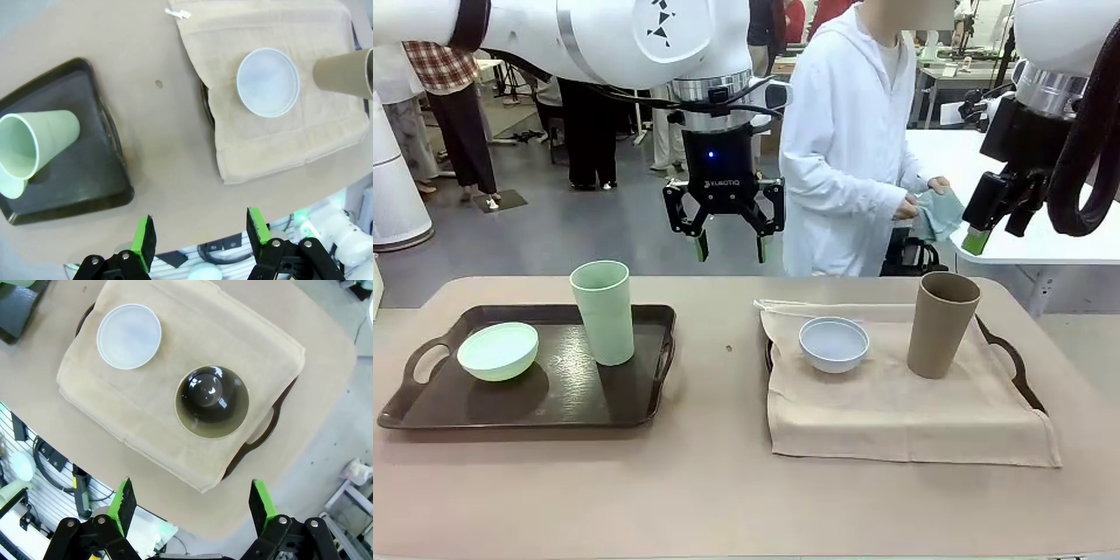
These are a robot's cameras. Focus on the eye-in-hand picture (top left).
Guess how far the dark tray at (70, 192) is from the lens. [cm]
38.3 centimetres

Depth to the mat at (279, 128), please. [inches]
14.5 inches

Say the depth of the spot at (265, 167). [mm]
376 millimetres

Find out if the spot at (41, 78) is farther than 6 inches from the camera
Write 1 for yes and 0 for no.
1

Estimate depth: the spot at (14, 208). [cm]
36.4 centimetres

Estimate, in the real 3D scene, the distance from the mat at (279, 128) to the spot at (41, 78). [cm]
45.5 centimetres

